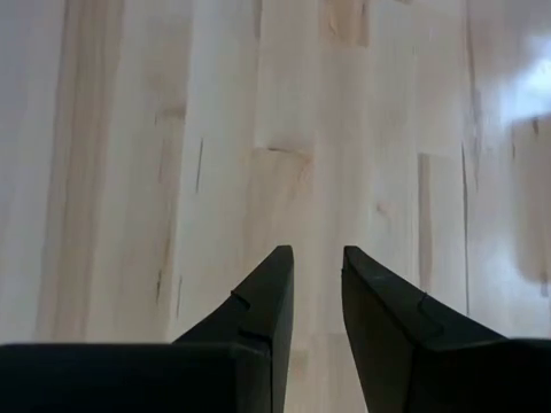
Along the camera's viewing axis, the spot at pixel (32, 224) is 21.3 cm out.
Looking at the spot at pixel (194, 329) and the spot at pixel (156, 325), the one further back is the spot at pixel (156, 325).
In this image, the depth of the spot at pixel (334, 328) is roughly 25.4 cm.
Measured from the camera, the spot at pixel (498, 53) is 32.7 cm away.
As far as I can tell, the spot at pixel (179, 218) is 23.5 cm from the camera.
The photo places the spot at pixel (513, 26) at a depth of 33.6 cm.
